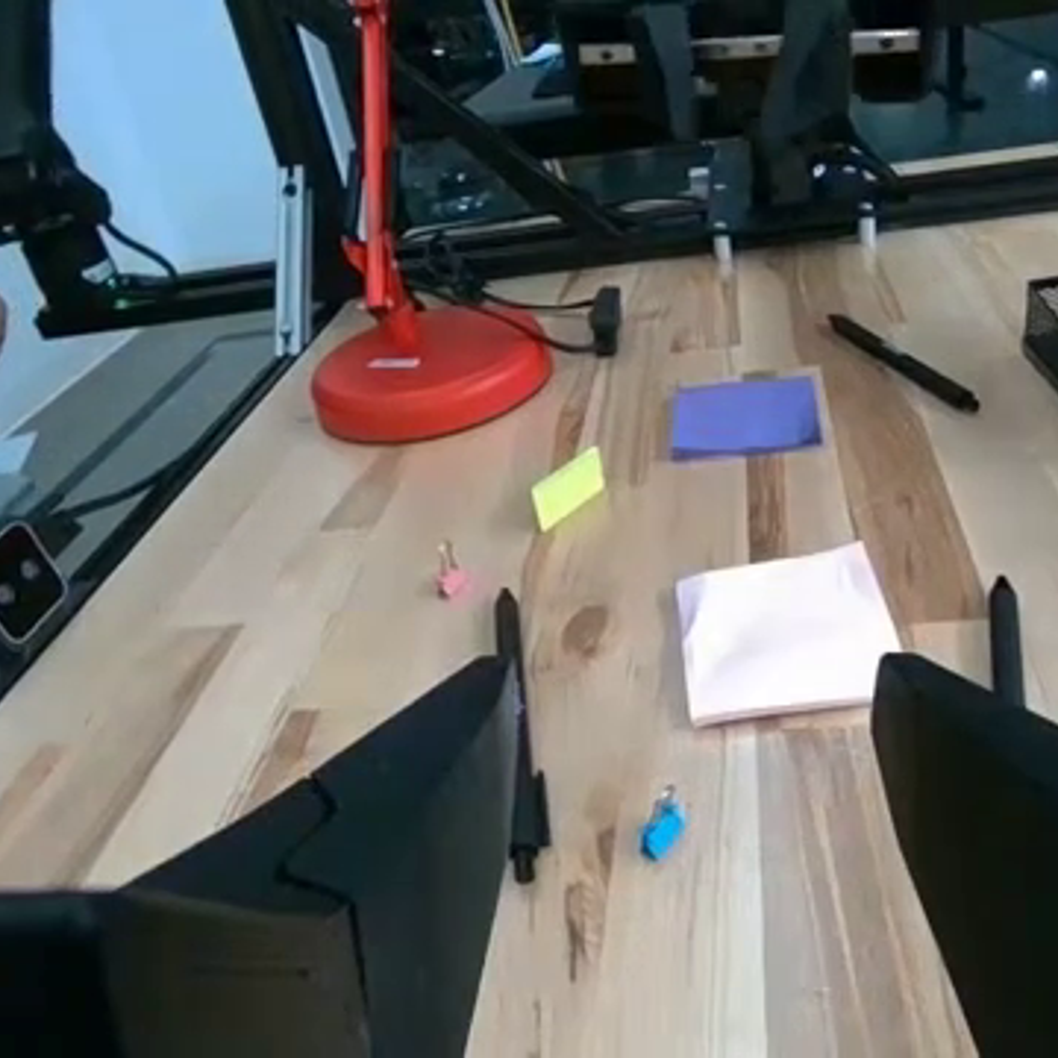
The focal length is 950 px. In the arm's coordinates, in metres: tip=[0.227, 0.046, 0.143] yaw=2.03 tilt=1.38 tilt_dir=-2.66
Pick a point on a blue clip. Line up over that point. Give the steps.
Blue clip: pixel (665, 824)
Going straight down, the gripper lands: below the image
Error right in the image: about -0.022 m
Error up in the image: about 0.117 m
Image right, in the arm's axes = (cos(yaw), sin(yaw)) = (cos(2.03), sin(2.03)) = (-0.443, 0.896)
Image up, in the arm's axes = (-sin(yaw), cos(yaw)) = (-0.896, -0.443)
Move = error right * image right + error up * image up = -0.022 * (-0.443, 0.896) + 0.117 * (-0.896, -0.443) = (-0.095, -0.072) m
Goal = tip + move = (0.227, 0.046) + (-0.095, -0.072) = (0.132, -0.026) m
Distance to move = sqrt((-0.095)^2 + (-0.072)^2) = 0.119 m
Lined up before moving (within 0.02 m)? 0.119 >= 0.02, so no
